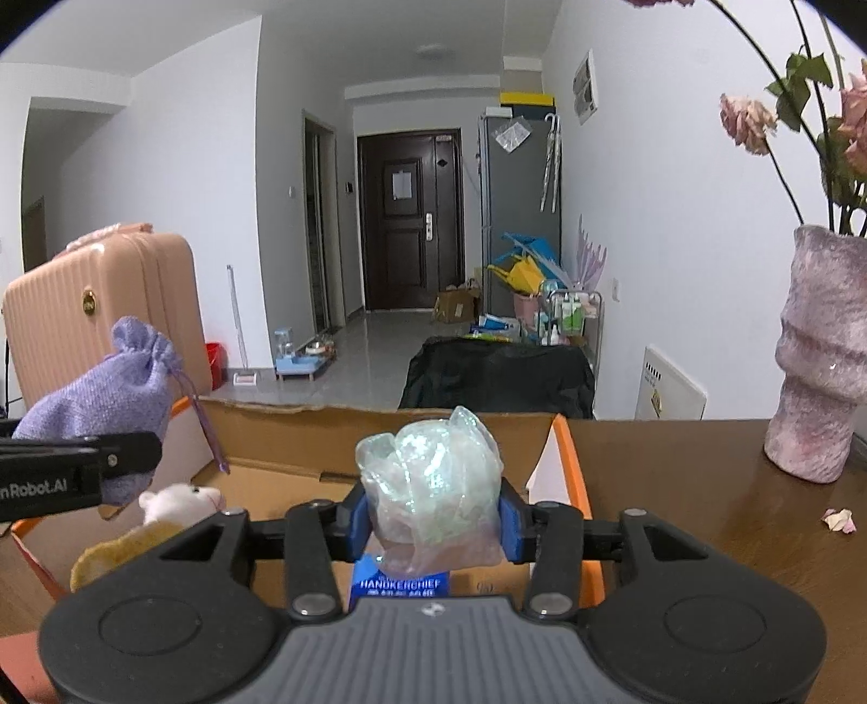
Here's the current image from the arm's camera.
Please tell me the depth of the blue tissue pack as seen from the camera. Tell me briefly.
Around 194 mm.

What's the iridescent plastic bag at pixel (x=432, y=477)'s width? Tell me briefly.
Something like 40 mm.

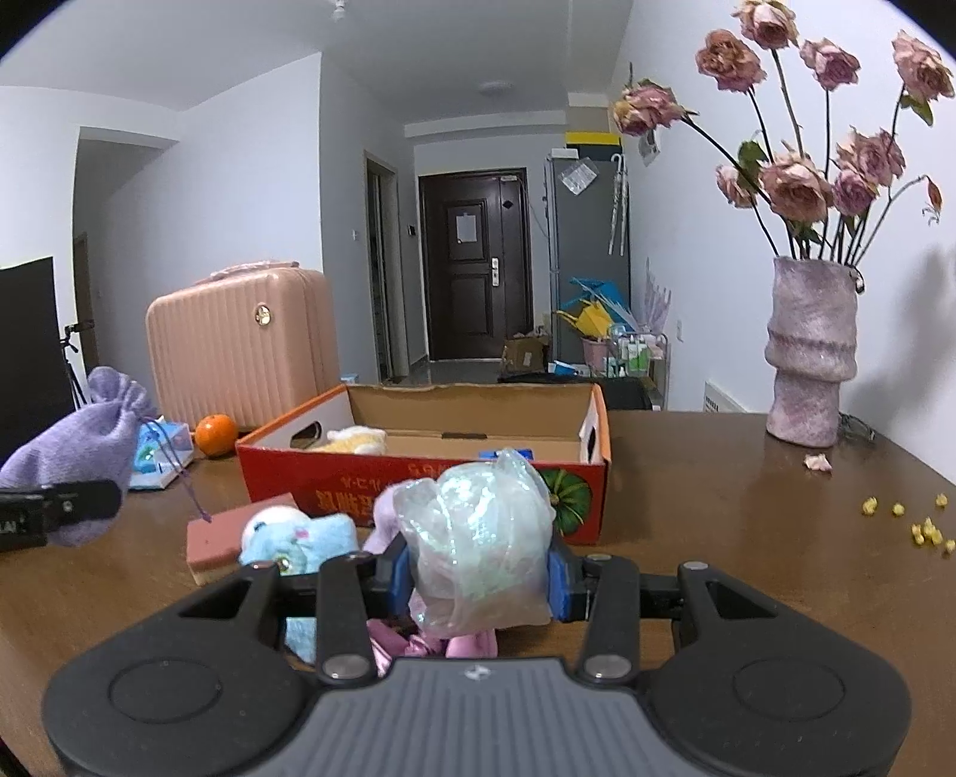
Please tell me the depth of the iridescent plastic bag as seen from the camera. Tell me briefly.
Around 115 mm.

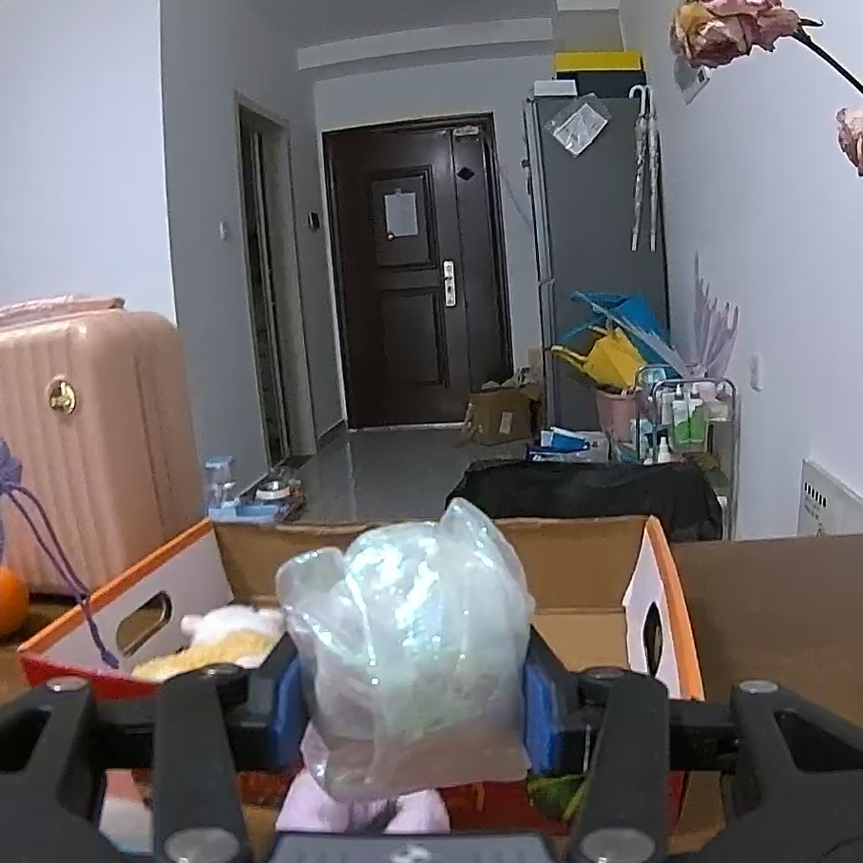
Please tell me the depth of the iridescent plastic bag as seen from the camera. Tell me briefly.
Around 115 mm.

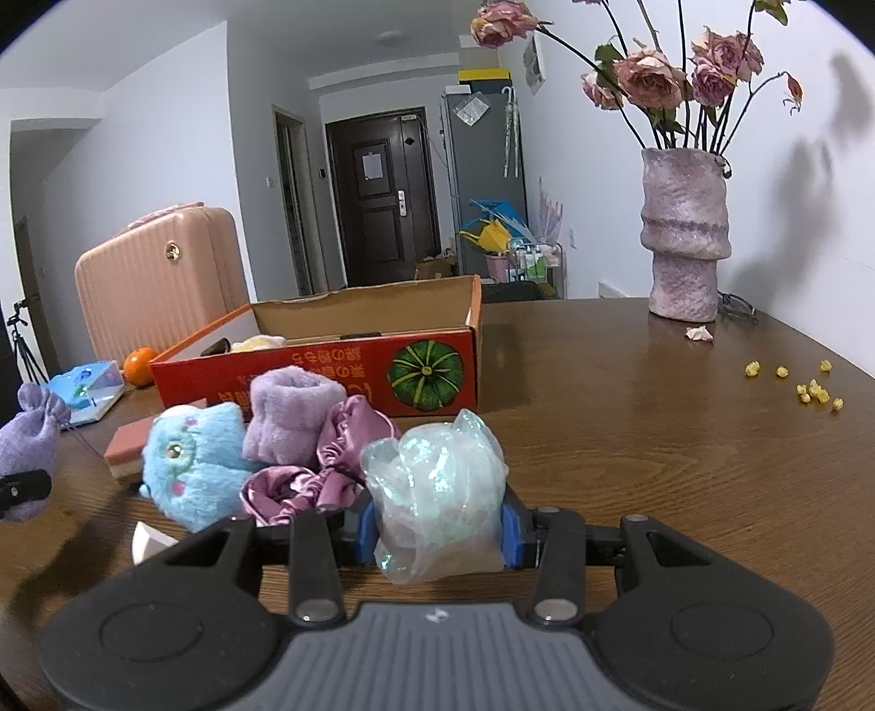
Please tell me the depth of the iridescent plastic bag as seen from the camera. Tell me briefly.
Around 116 mm.

